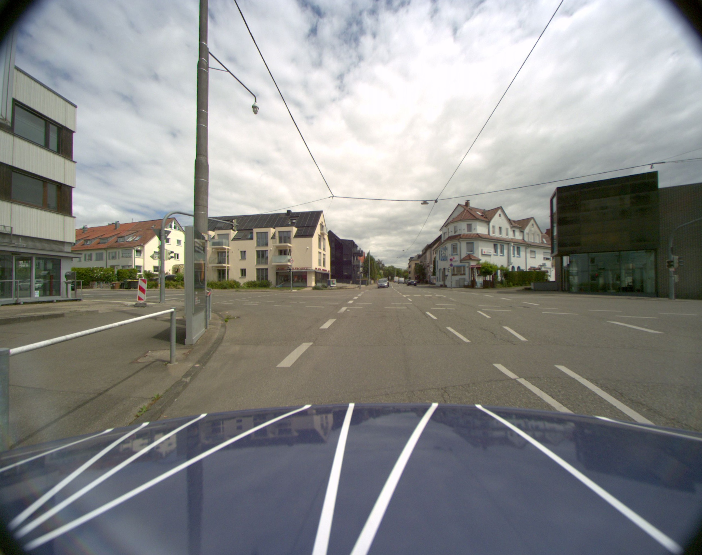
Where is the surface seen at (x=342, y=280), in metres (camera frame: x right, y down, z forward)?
(-2.11, 0.03, 52.43)

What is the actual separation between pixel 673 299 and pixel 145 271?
222 feet

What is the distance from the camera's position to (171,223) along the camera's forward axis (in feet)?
162

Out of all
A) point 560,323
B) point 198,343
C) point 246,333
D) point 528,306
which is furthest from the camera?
point 528,306

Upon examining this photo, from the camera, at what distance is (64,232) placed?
12813 millimetres

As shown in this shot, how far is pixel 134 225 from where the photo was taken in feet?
171

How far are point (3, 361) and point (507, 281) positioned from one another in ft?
132

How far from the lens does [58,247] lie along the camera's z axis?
1260 centimetres

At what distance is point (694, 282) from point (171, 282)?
54.4 meters

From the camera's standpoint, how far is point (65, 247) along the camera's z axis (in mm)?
12965

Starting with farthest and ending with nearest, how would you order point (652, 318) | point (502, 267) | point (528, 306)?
point (502, 267) > point (528, 306) > point (652, 318)

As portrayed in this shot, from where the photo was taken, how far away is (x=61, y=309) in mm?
10216

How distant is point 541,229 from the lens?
4480 cm

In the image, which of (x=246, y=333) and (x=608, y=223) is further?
(x=608, y=223)

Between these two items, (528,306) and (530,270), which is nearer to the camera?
(528,306)

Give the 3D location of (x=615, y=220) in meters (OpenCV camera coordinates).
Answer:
(22.06, -4.97, 20.65)

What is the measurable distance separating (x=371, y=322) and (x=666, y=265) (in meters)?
24.8

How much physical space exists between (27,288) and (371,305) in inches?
644

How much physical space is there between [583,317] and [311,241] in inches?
1240

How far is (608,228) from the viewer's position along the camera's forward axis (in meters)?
20.9

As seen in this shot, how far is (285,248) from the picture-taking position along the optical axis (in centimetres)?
3686

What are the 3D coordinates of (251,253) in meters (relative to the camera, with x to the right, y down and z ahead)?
(-15.51, -4.05, 37.75)

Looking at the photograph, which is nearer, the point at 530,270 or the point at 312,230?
the point at 312,230
